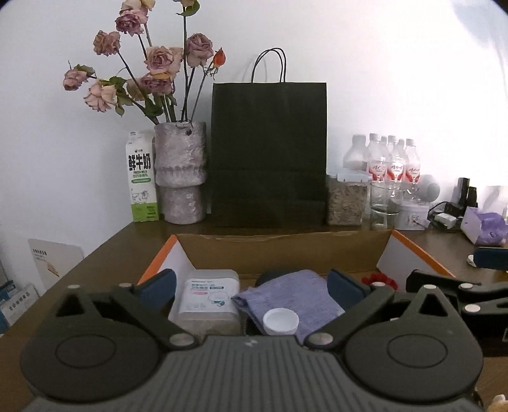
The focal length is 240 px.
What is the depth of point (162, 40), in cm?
51.2
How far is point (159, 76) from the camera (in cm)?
37.0
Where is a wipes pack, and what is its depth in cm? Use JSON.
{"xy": [211, 296], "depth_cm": 23.3}
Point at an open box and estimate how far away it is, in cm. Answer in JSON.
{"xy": [286, 250], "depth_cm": 32.7}
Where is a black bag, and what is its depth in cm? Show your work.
Position in the image: (270, 152)
Edge pixels: (211, 137), (326, 137)
Size in pixels = 326 − 211 = 115 px
Actual size ≈ 24.6 cm
Distance = focal length × actual size / size in pixels = 240 × 24.6 / 115 = 51.3 cm
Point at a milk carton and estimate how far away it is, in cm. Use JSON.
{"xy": [141, 177], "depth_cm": 54.4}
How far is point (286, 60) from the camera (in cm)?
52.4
